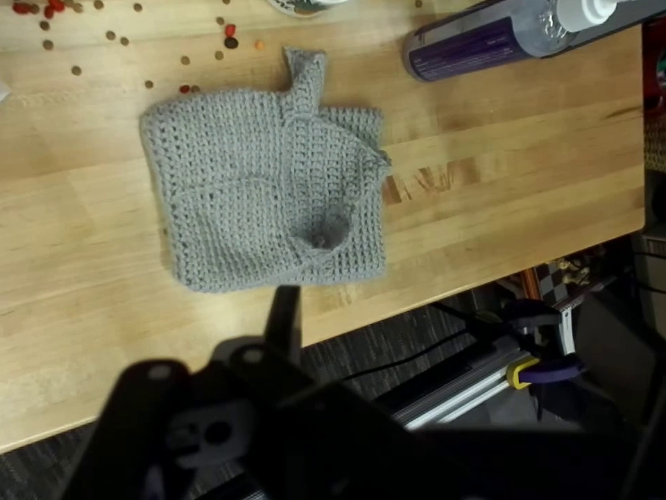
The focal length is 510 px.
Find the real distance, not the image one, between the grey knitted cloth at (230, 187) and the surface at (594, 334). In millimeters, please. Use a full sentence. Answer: distance from the grey knitted cloth at (230, 187) to the surface at (594, 334) is roughly 274 millimeters
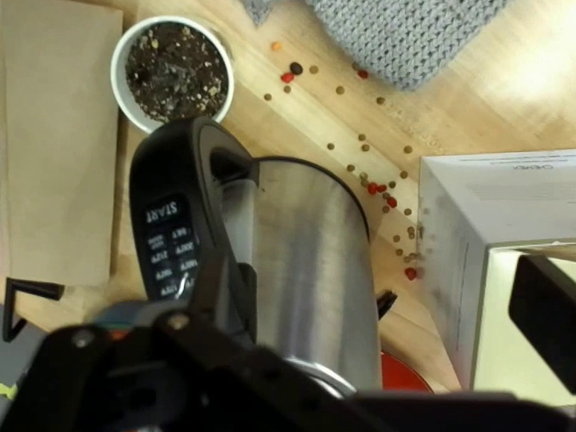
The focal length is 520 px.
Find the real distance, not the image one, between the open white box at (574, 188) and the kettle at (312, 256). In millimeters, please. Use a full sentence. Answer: distance from the open white box at (574, 188) to the kettle at (312, 256) is roughly 179 millimeters
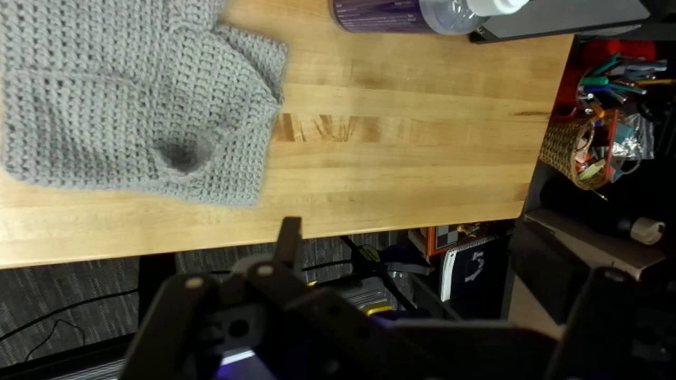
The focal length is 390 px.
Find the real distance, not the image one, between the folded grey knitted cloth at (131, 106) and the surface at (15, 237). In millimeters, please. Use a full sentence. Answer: distance from the folded grey knitted cloth at (131, 106) to the surface at (15, 237) is roughly 139 millimeters
